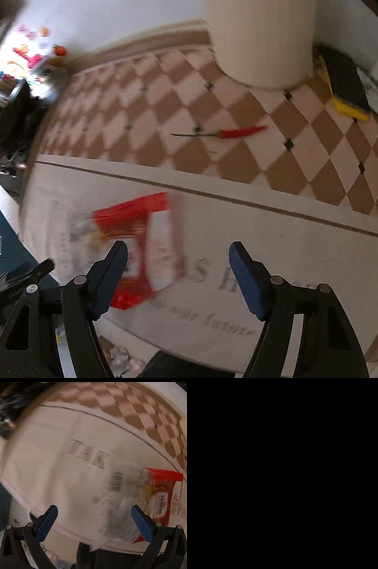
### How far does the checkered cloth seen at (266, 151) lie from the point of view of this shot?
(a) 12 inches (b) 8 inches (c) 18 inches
b

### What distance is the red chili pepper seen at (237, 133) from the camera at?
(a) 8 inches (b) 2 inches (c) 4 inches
a

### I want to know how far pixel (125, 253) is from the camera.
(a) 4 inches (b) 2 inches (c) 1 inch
a

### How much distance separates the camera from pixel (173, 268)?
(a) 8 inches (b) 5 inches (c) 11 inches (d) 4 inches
a

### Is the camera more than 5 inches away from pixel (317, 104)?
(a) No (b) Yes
b

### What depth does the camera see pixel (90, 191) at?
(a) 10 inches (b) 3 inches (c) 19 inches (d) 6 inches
a

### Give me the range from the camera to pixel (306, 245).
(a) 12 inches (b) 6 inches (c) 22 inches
b

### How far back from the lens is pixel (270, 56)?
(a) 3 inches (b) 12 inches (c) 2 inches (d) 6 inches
d

